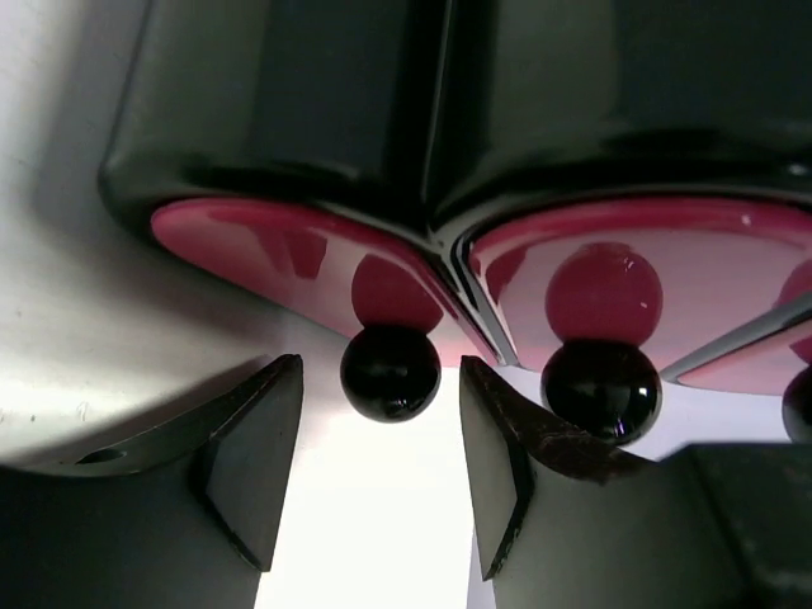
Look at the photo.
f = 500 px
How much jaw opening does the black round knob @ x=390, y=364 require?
About 3.0 cm
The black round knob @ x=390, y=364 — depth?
About 14.1 cm
